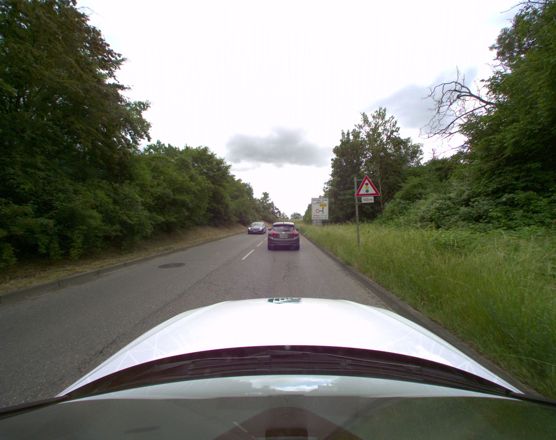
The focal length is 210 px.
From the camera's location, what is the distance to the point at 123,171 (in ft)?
32.6

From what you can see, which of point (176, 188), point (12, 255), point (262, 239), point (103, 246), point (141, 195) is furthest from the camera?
point (262, 239)

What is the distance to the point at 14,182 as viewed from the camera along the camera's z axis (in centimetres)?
609

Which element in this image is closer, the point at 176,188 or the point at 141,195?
the point at 141,195

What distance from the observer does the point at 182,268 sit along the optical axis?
6.94 meters

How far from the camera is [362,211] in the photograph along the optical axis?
104ft

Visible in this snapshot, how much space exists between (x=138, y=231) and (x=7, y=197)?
3.82 meters

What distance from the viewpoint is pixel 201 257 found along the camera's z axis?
875cm

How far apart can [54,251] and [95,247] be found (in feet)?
5.93

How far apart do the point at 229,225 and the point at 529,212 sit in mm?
25833

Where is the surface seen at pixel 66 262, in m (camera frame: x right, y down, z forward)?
(-7.00, 1.40, 6.76)

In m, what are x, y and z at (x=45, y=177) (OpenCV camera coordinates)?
(-7.24, -1.23, 6.38)

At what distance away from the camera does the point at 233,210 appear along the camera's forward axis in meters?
27.6

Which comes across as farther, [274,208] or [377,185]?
[274,208]

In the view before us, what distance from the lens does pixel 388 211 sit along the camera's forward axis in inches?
740

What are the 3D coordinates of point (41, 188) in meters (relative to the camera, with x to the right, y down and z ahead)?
(-7.21, -0.89, 6.24)

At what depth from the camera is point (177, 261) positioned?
804 cm

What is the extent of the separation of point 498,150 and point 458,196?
2.67 meters

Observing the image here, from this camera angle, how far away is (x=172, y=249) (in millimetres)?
10491

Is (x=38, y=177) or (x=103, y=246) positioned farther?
(x=103, y=246)

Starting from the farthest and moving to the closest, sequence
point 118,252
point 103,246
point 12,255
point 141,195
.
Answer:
point 141,195
point 118,252
point 103,246
point 12,255

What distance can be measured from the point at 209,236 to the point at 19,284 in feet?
46.4

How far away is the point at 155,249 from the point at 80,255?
3603mm
